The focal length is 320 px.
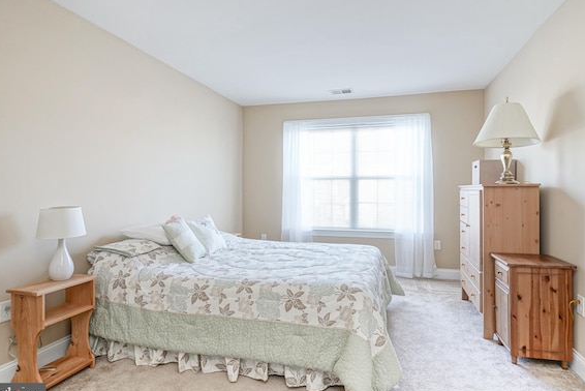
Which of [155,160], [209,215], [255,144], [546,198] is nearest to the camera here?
[546,198]

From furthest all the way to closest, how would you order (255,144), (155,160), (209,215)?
(255,144) > (209,215) > (155,160)

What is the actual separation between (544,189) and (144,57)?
144 inches

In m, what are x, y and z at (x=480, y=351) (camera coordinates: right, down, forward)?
(1.39, 1.15, 2.32)

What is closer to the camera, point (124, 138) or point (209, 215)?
point (124, 138)

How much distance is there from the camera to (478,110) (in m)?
4.01

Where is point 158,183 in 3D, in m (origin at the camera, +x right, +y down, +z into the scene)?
(-1.34, -0.12, 3.24)

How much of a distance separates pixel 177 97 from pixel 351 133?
2.39m

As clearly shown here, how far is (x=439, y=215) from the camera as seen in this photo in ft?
13.8

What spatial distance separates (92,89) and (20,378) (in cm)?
197

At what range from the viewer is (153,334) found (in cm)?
217

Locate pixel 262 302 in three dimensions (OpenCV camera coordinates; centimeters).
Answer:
(-19, 66, 201)

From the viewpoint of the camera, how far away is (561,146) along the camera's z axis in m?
2.19

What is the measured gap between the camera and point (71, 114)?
2365 mm

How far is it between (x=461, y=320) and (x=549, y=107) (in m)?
1.93

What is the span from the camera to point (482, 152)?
4.03 meters

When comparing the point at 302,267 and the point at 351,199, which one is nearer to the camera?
the point at 302,267

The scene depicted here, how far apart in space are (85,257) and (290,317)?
5.50 feet

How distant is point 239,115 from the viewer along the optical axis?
491 centimetres

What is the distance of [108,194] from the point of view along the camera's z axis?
267cm

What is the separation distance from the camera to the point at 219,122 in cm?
434

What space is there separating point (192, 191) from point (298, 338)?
2407 millimetres

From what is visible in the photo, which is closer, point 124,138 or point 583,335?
point 583,335
